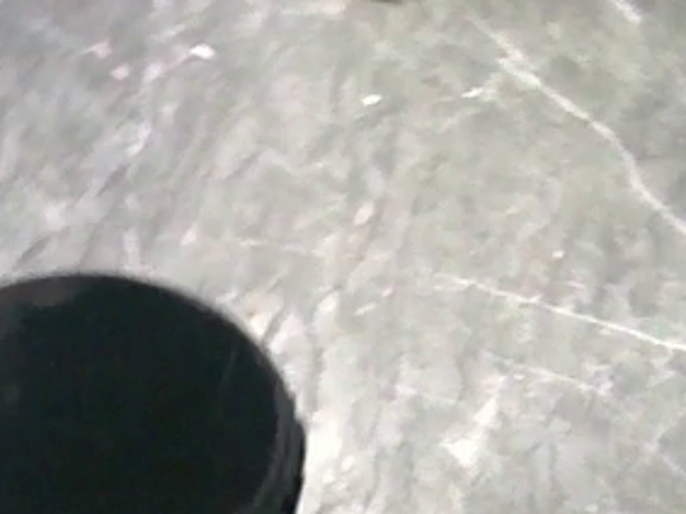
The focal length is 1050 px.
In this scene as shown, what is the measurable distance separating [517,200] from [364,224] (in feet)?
0.17

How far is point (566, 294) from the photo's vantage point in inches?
14.01

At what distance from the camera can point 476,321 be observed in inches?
13.77

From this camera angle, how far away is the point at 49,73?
15.90 inches

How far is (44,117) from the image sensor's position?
39.3cm

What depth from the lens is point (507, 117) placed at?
1.284 feet

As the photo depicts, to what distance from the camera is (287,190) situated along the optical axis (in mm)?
375

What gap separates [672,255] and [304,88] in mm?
138

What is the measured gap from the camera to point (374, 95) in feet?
1.30

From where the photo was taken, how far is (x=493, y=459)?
326 millimetres

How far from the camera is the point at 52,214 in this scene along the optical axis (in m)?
0.37

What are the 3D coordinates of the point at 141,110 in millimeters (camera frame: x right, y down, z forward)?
(-76, -55, 394)

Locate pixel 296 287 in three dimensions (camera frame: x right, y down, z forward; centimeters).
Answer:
(-1.6, 1.0, 35.5)

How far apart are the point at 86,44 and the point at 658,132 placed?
21.0cm

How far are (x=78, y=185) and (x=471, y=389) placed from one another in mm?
156

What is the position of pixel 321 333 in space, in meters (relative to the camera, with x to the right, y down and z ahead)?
(-0.008, 0.025, 0.347)

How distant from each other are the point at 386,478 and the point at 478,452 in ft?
0.10
